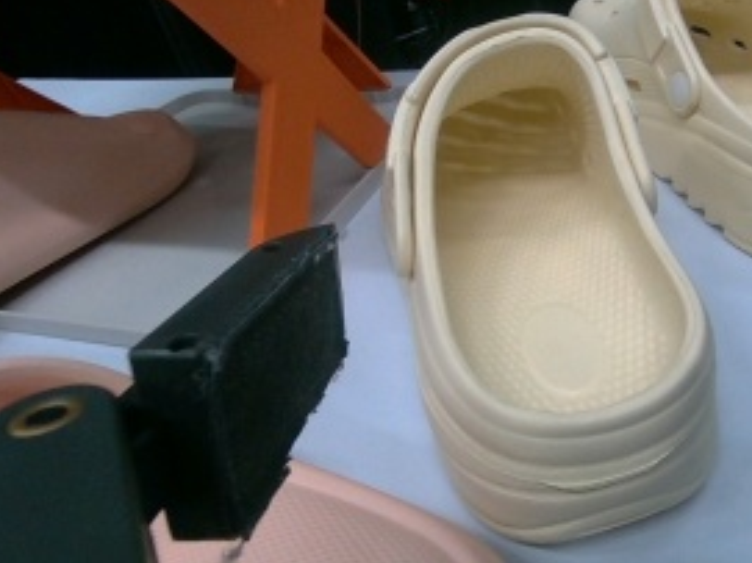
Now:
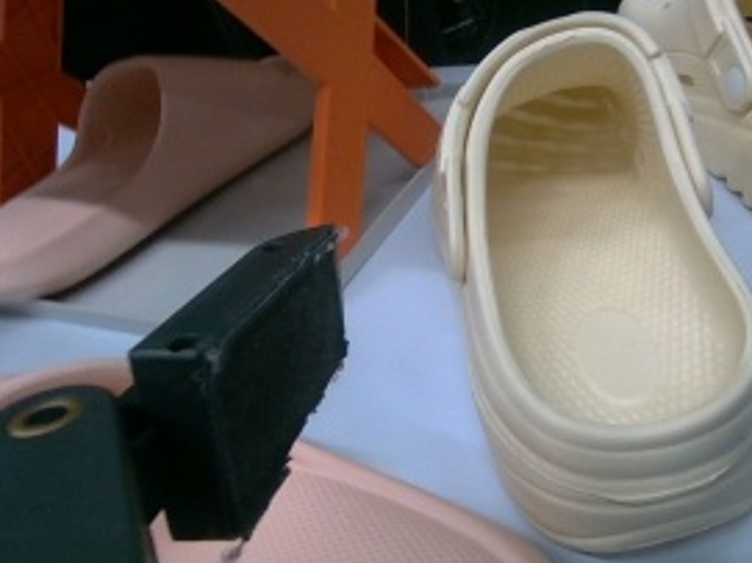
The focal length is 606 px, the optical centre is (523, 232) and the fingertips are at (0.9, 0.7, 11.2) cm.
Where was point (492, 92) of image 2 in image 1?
[441, 88]
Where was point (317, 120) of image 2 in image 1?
[263, 118]
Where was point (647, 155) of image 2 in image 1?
[594, 154]
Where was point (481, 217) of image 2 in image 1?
[429, 212]
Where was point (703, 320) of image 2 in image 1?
[647, 313]
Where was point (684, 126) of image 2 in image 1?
[629, 125]
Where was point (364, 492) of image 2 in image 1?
[318, 493]
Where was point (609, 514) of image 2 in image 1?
[553, 502]
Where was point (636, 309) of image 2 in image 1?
[583, 303]
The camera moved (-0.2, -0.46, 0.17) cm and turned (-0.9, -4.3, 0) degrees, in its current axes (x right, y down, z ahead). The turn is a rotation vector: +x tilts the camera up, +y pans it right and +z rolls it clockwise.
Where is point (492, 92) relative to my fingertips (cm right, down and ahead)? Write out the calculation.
In image 1: (441, 88)
Lens distortion: small, but the parallax is too slight for a reliable depth
Estimated depth ≈ 21.2 cm
Right of the camera = (x - centre x) * depth / focal length = (492 - 523) * 21.2 / 606 = -1.1 cm
Down from the camera = (y - centre y) * depth / focal length = (92 - 232) * 21.2 / 606 = -4.9 cm
Offset = (right, down, depth) - fingertips = (-1.1, -4.9, 21.2) - (0.9, 0.7, 11.2) = (-2.0, -5.6, 10.0) cm
Between the fingers? no
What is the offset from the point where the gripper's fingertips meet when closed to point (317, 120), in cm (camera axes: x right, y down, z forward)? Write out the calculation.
In image 1: (263, 118)
Lens distortion: small
Without the rotation = (263, 118) rotated by (0.9, 4.3, 0) degrees = (315, 112)
Parallax in y = 112 - 120 = -8 px, too small to triangulate
Estimated depth ≈ 26.7 cm
Right of the camera = (x - centre x) * depth / focal length = (317 - 523) * 26.7 / 606 = -9.1 cm
Down from the camera = (y - centre y) * depth / focal length = (120 - 232) * 26.7 / 606 = -4.9 cm
Offset = (right, down, depth) - fingertips = (-9.1, -4.9, 26.7) - (0.9, 0.7, 11.2) = (-10.0, -5.6, 15.5) cm
Between the fingers? no
